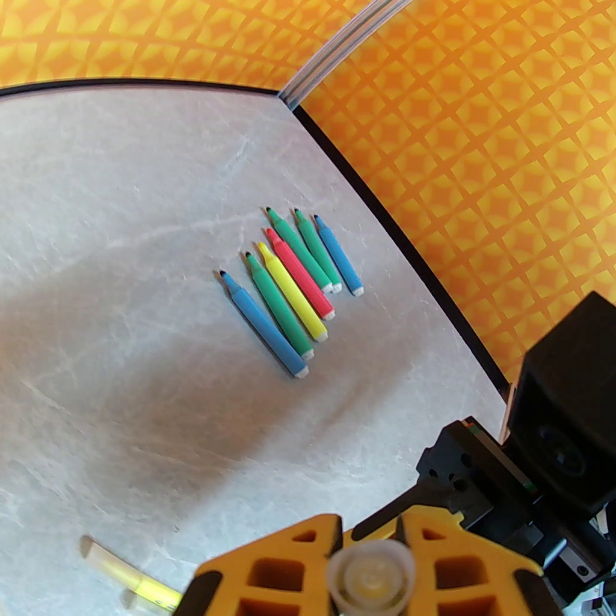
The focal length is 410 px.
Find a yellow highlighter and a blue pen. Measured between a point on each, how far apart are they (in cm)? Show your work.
Yellow highlighter: at (286, 283), depth ≈ 40.0 cm
Blue pen: at (261, 323), depth ≈ 35.3 cm
Gap across the image ≈ 4.2 cm
Depth gap = 40.0 - 35.3 = 4.7 cm
Distance = √(gap across the image² + depth gap²) = √(4.2² + 4.7²) = 6.3 cm
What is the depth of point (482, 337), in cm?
75.1
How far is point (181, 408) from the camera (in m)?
0.268
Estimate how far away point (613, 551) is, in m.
0.112
